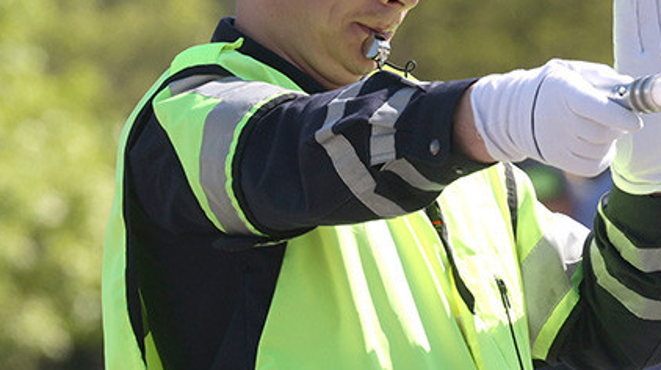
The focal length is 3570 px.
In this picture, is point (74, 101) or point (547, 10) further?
point (547, 10)

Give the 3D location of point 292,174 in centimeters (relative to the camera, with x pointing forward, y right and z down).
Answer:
(472, -5, -1)

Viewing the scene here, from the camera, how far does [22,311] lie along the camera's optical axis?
2816cm

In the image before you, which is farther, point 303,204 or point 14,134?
point 14,134

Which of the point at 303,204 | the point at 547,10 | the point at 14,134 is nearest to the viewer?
the point at 303,204

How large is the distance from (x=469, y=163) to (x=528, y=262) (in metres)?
1.53

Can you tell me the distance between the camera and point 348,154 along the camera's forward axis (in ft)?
15.3

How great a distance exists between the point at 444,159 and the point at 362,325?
66 cm

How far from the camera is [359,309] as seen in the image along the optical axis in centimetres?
524

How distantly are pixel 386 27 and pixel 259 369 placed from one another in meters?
0.79

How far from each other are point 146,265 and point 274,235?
52 centimetres

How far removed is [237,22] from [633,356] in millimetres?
867

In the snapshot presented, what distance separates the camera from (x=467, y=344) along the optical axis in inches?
215

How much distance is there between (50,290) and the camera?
96.2 feet

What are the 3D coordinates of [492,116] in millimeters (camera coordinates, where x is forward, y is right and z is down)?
(4541, 206, -87)

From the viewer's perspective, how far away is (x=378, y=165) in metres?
4.64

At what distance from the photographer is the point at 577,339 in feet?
20.3

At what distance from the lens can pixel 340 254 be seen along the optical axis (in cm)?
528

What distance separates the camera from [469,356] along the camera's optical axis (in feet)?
17.9

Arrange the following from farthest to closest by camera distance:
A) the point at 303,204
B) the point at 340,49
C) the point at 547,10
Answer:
the point at 547,10
the point at 340,49
the point at 303,204

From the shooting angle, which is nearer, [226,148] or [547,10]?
[226,148]

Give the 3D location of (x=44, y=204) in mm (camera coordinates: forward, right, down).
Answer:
(27697, -2214, 152)

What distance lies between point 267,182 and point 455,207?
105cm
